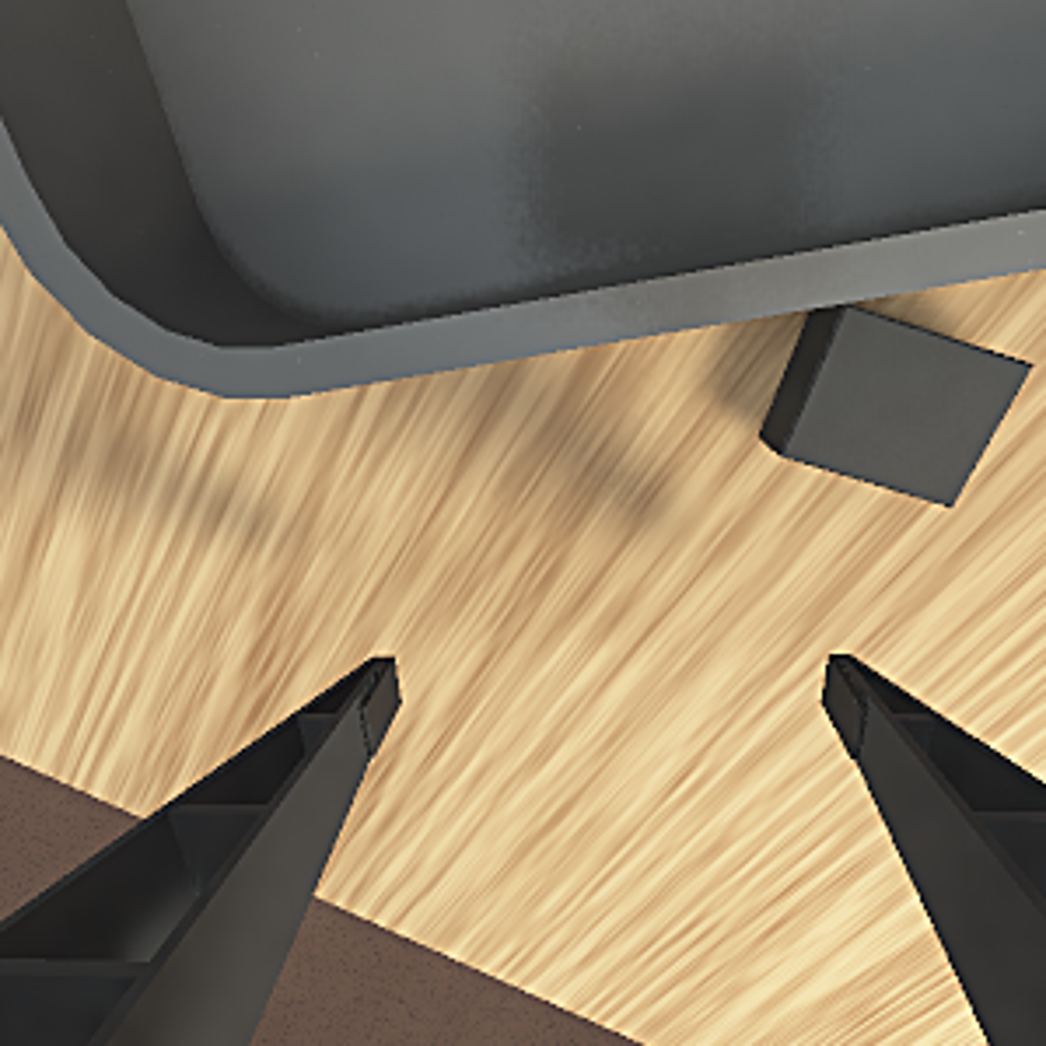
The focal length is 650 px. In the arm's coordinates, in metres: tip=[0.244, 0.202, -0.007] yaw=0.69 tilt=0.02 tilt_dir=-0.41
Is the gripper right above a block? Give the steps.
Block: at (890, 404)
Where the gripper would land: (604, 591)
Gap right in the picture ≈ 0.058 m
Gap up in the picture ≈ 0.051 m
Picture right, in the arm's axes = (cos(yaw), sin(yaw)) = (cos(0.69), sin(0.69)) = (0.771, 0.637)
Picture up, in the arm's axes = (-sin(yaw), cos(yaw)) = (-0.637, 0.771)
Move = gap right · picture right + gap up · picture up = 0.058 · (0.771, 0.637) + 0.051 · (-0.637, 0.771) = (0.012, 0.076) m
New position = tip + move = (0.244, 0.202) + (0.012, 0.076) = (0.256, 0.278) m
Distance to move = √(0.012² + 0.076²) = 0.077 m
Lined up (within 0.02 m)? 0.077 ≥ 0.02, so no
